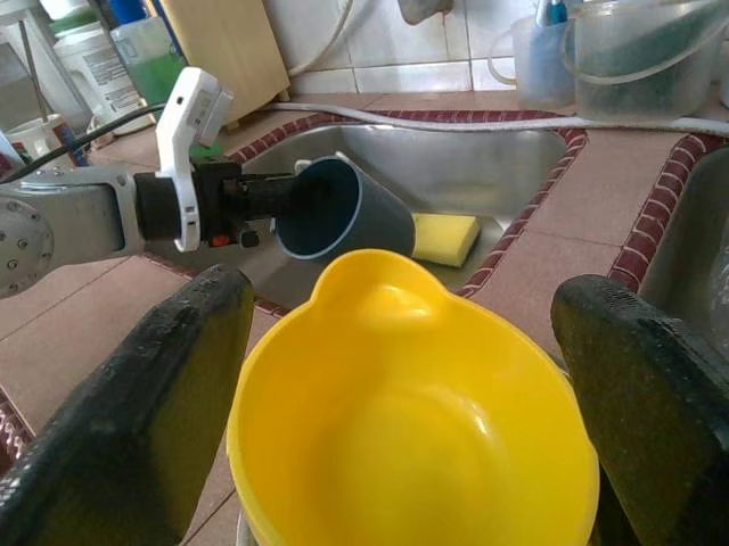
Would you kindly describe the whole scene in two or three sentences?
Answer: A yellow bowl is in the foreground between two dark gripper fingers. Behind it, a robot arm reaches in from the left and holds a blue-grey cup over a metal sink with a yellow sponge in it. The tiled counter around the sink has dark red edging, and plastic containers stand along the back.
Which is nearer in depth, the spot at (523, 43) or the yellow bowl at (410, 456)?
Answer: The yellow bowl at (410, 456).
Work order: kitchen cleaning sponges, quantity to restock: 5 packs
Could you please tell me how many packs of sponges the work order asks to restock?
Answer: The work order asks for 5 packs of sponges.
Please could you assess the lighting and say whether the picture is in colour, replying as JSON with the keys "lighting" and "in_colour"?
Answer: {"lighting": "bright enough to see the scene clearly", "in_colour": true}
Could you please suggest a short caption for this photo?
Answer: Yellow bowl and robot arm at a sink
